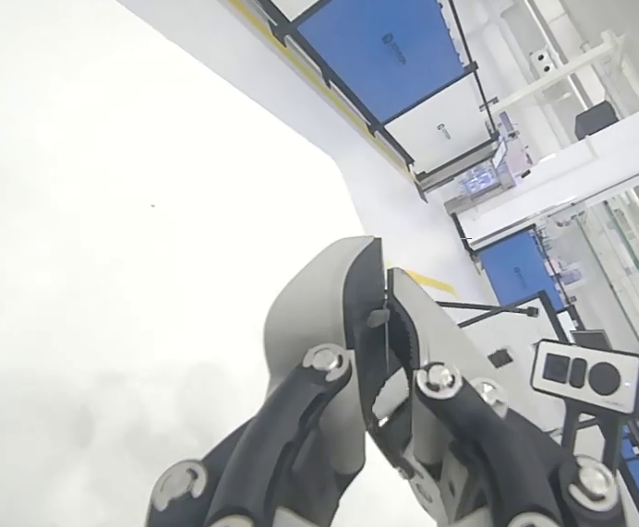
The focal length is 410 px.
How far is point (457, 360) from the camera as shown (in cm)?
9.4

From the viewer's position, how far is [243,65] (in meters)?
1.47

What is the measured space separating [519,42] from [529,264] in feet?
7.62

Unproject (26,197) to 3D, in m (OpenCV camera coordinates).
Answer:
(-0.160, -0.038, 0.254)

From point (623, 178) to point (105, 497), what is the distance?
330.2cm

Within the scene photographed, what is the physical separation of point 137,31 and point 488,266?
327.9cm

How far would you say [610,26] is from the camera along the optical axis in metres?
3.51

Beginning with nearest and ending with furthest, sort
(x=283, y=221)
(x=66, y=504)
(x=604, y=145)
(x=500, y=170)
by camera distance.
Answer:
(x=66, y=504)
(x=283, y=221)
(x=604, y=145)
(x=500, y=170)

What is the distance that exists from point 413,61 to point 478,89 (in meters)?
0.52

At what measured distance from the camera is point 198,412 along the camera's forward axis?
295mm

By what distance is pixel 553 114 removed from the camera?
12.233ft

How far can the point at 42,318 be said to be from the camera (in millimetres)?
238

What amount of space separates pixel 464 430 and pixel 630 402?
8.01 inches

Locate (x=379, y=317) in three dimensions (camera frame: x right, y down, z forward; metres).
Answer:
(0.018, 0.015, 0.117)

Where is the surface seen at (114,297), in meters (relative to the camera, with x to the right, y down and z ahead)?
(-0.123, 0.020, 0.277)

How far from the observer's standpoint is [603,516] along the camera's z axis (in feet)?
0.20

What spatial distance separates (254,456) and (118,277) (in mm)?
239

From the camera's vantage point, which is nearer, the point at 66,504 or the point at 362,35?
the point at 66,504

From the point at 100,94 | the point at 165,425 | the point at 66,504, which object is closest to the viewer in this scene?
the point at 66,504

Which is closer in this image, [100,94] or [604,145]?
[100,94]

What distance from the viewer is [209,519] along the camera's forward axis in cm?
6.9

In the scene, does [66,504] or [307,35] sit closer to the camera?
[66,504]

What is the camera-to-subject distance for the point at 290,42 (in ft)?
5.93
